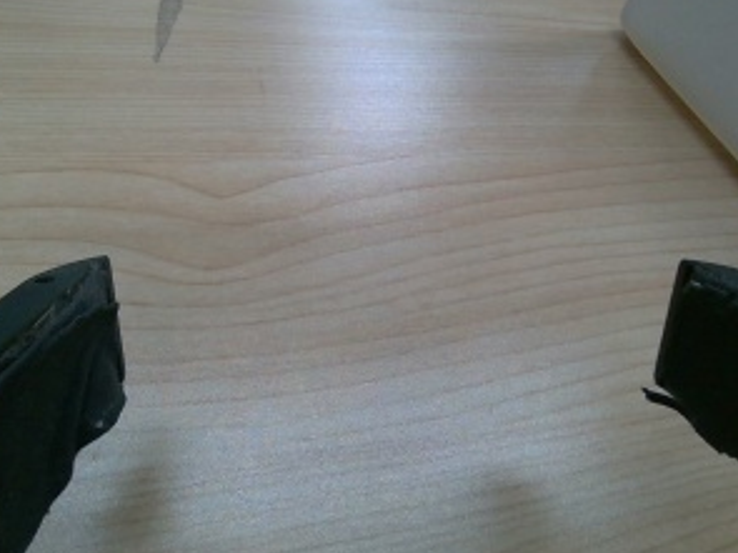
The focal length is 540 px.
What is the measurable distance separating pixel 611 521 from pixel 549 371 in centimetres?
3.2

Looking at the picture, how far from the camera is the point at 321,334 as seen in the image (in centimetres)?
12.0

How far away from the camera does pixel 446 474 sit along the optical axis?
107mm

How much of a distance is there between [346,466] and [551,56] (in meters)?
0.182

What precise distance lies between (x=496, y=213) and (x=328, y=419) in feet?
0.256

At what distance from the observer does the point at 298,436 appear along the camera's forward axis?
0.105 meters

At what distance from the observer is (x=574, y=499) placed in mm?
108

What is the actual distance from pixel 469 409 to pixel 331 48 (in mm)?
138

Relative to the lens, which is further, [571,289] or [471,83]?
[471,83]

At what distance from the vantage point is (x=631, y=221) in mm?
162

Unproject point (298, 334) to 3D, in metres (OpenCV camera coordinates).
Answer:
(-0.016, 0.013, 0.119)

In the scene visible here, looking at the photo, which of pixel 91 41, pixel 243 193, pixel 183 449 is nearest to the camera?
pixel 183 449

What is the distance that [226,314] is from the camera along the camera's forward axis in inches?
4.68

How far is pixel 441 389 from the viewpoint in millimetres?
118

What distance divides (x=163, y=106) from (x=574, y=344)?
0.131m

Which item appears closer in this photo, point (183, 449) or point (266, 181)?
point (183, 449)

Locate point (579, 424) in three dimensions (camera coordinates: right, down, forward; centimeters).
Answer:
(4.4, 3.1, 11.9)

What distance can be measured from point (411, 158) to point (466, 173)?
17 millimetres

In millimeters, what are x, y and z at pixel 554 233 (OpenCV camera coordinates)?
(51, -12, 154)

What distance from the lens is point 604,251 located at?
0.152m

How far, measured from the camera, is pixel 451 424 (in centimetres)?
11.3

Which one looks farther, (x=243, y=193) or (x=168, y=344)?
(x=243, y=193)

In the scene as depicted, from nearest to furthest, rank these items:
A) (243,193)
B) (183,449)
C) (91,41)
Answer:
(183,449) → (243,193) → (91,41)
